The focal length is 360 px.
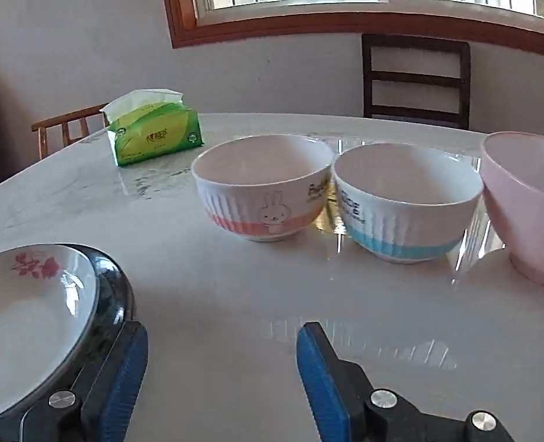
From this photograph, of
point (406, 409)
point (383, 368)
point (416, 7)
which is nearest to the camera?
point (406, 409)

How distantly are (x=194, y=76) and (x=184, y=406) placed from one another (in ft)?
4.261

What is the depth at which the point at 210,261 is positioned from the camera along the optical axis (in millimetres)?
275

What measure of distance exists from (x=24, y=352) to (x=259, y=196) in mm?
188

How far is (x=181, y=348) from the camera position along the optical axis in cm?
20.0

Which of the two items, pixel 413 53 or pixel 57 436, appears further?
pixel 413 53

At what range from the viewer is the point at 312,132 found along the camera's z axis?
1.801ft

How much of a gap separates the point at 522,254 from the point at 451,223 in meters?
0.064

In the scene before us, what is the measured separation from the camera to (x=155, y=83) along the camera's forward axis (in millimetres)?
1334

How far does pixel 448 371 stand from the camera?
0.171 meters

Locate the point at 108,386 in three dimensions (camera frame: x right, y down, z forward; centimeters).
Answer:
(-3.8, 4.0, 7.3)

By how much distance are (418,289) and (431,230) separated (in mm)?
46

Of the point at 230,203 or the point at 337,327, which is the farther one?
the point at 230,203

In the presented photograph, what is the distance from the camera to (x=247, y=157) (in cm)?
33.1

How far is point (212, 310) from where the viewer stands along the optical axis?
0.228m

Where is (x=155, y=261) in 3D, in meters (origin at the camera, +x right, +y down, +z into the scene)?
(-0.094, 0.033, 0.280)

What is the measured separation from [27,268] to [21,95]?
200.8cm

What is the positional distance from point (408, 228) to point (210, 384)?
148 mm

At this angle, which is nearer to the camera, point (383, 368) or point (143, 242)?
point (383, 368)

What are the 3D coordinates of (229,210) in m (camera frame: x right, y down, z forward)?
(-0.030, -0.008, 0.257)

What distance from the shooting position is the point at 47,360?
0.171 metres

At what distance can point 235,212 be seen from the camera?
0.256 meters

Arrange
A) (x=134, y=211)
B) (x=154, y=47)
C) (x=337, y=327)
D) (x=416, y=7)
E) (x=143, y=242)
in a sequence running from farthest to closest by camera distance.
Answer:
(x=154, y=47) > (x=416, y=7) > (x=134, y=211) > (x=143, y=242) > (x=337, y=327)
